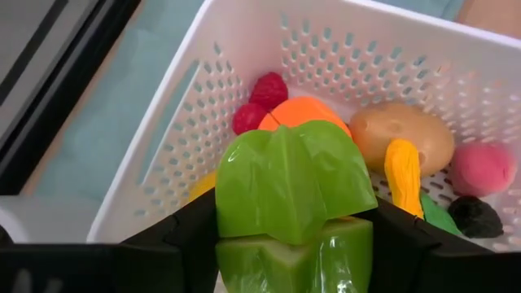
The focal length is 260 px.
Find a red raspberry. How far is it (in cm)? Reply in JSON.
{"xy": [269, 96], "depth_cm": 17.5}
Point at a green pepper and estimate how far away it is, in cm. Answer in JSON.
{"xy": [294, 182], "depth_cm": 7.3}
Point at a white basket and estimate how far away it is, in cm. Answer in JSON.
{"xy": [362, 53], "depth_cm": 13.0}
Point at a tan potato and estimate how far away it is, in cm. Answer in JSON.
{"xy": [387, 121], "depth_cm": 14.3}
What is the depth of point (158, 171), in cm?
12.3
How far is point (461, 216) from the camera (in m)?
0.151
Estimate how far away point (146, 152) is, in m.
0.113
